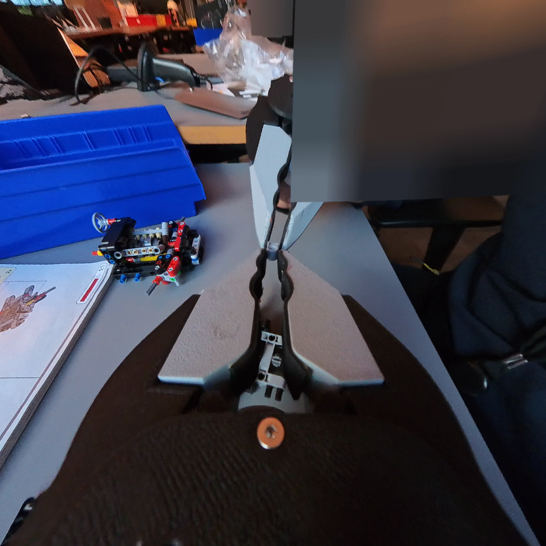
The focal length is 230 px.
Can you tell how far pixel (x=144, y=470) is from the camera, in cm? It's 4.4 cm away.
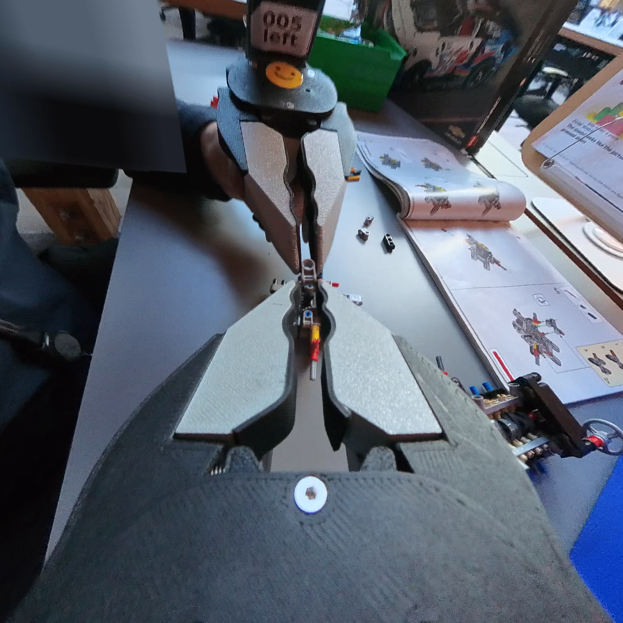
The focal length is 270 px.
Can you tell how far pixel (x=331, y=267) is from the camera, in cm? It's 29.6 cm away.
